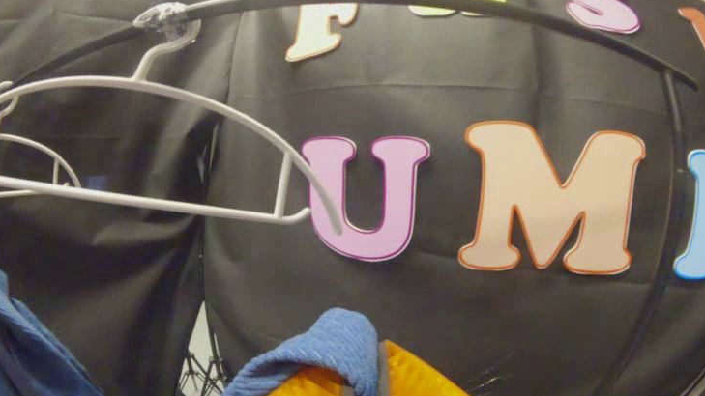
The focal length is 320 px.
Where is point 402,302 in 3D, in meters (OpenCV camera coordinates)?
(0.108, 0.255, 0.621)

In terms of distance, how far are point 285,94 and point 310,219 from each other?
39.1 centimetres

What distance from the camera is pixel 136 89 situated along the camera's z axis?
18.2 cm

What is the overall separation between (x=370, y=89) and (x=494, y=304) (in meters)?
0.580

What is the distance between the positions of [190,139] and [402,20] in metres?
0.693

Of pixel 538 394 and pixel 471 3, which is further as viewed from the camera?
pixel 538 394

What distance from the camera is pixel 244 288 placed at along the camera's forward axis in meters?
0.843

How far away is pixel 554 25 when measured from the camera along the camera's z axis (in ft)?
0.566

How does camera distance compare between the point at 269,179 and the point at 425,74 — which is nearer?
the point at 425,74

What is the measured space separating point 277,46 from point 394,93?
45.6 centimetres

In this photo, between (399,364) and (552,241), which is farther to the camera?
(552,241)

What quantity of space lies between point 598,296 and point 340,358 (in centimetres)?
58.1

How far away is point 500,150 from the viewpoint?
0.485m

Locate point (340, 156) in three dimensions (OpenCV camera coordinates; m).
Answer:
(-0.026, -0.104, 0.681)

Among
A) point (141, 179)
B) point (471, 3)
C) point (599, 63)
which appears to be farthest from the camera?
point (141, 179)

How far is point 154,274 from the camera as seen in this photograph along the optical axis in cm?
71.4

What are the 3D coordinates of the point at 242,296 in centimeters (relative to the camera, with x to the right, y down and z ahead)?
(-33.6, 33.0, 84.4)

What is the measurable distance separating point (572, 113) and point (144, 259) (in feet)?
3.531

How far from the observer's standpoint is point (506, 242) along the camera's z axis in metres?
0.499

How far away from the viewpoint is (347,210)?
0.682m

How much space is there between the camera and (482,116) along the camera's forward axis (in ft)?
1.742

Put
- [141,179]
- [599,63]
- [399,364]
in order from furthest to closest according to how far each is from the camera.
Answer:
[141,179], [599,63], [399,364]

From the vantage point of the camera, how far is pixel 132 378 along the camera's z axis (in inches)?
22.46
